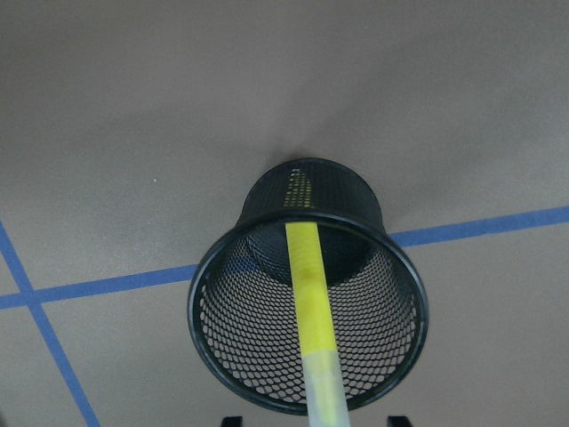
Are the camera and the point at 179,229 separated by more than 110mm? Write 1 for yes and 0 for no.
1

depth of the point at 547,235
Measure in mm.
234mm

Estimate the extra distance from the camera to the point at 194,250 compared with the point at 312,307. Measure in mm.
72mm

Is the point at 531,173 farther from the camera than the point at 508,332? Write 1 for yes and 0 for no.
0

